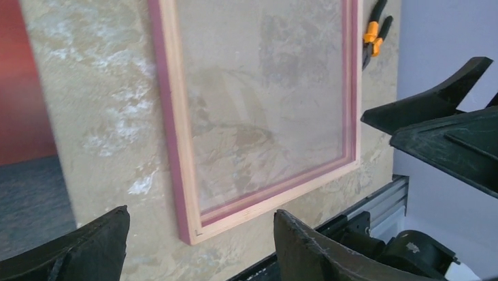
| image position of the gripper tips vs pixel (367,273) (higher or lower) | higher |
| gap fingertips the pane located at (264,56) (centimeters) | 24.9 |
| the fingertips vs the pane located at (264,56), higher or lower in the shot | lower |
